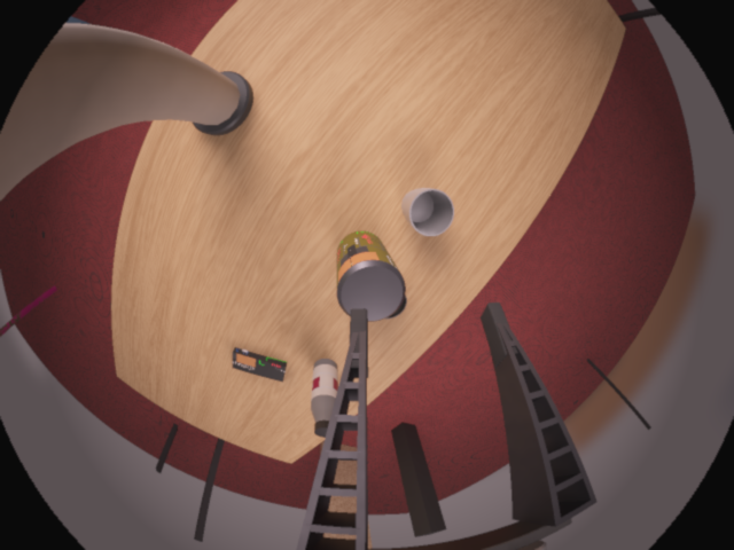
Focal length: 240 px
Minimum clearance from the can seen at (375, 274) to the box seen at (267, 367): 20.3 cm
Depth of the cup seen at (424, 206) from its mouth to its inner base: 5.2 cm
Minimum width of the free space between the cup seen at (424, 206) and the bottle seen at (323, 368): 26.2 cm
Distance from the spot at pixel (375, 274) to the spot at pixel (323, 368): 24.1 cm
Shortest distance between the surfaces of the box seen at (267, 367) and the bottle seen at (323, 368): 4.8 cm
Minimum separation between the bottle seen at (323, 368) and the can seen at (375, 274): 16.6 cm
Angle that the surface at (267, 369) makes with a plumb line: 89 deg
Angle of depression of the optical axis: 66 deg
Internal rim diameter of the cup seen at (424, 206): 5.2 cm
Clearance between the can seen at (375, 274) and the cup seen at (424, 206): 4.0 cm
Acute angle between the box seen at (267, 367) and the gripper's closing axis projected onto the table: 22 deg
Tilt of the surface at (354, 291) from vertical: 90 deg
